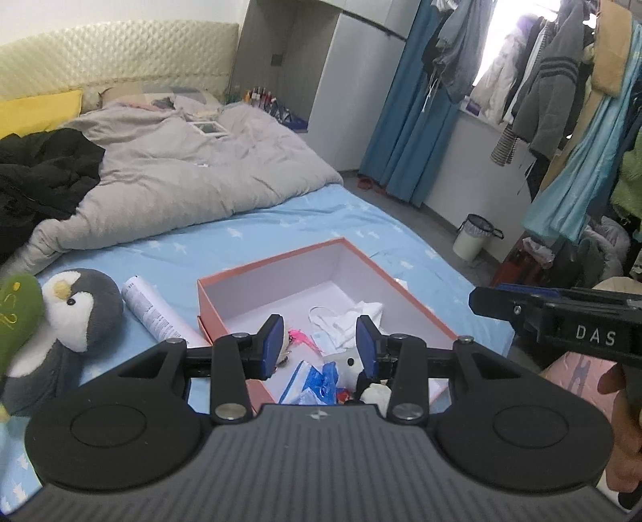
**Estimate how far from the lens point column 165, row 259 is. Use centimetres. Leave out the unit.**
57.1

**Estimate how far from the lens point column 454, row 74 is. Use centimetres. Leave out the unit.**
109.6

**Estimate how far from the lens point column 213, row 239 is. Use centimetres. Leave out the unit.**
65.9

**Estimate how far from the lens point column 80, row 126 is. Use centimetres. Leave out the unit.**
66.9

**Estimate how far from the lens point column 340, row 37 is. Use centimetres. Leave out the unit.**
150.9

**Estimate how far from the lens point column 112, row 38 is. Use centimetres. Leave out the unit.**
101.5

